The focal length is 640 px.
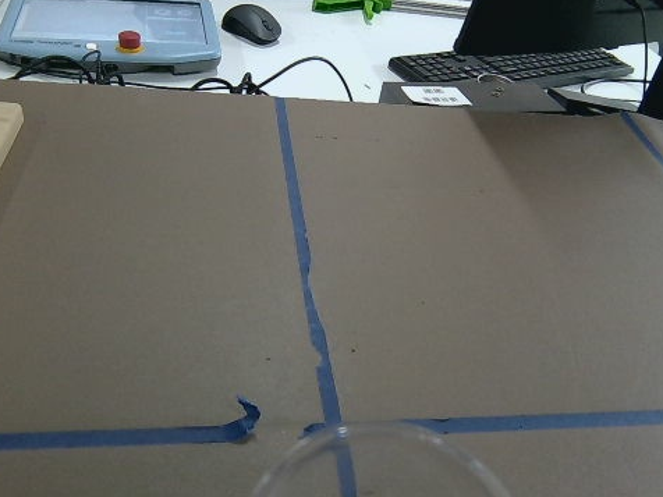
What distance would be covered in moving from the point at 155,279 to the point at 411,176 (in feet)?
0.848

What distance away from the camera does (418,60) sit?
1.008m

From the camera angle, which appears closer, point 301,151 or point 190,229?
point 190,229

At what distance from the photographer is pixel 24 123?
1.817 ft

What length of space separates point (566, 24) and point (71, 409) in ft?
2.263

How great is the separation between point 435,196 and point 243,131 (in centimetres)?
18.8

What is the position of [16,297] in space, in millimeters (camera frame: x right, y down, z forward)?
(-200, 31, 404)

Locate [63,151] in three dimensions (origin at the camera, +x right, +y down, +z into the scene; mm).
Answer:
(-224, -82, 531)

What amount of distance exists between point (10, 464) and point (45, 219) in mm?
198

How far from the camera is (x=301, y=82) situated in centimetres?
92.4

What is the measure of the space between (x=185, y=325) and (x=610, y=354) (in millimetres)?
288

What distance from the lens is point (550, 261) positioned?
1.708ft

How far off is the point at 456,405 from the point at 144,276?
22.1cm

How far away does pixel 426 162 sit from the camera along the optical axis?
60.9cm

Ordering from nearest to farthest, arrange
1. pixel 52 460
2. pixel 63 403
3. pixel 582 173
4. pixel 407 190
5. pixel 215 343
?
pixel 52 460
pixel 63 403
pixel 215 343
pixel 407 190
pixel 582 173

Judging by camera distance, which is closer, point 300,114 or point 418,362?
point 418,362

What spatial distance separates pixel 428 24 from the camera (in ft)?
3.881

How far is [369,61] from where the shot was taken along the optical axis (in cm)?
101.7

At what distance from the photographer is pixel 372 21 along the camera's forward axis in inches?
45.46

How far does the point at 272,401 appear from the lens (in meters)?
0.375

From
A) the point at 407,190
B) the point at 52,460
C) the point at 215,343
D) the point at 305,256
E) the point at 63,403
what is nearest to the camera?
the point at 52,460

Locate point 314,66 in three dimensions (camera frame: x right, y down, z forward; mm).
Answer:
(-27, -278, 972)

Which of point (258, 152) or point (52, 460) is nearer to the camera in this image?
point (52, 460)
